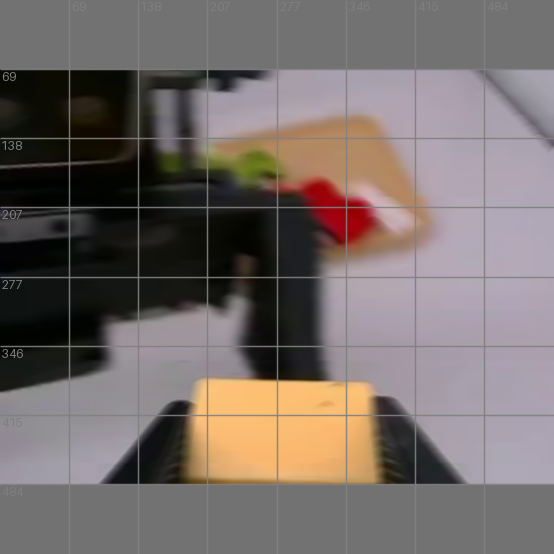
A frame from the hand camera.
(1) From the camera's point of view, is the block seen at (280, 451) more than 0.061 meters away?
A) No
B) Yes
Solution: B
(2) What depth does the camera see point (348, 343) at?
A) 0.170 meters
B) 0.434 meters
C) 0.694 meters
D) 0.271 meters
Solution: B
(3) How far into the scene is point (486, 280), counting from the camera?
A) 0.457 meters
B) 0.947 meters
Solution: A
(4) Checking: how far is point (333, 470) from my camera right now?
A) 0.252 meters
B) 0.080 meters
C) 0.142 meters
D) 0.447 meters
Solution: B
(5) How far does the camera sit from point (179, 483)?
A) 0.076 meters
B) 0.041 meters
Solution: A
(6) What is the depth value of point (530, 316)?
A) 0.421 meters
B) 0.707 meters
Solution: A
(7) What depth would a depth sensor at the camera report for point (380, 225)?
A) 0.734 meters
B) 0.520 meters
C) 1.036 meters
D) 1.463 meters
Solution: B
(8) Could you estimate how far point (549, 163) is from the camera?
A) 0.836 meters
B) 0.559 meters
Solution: B
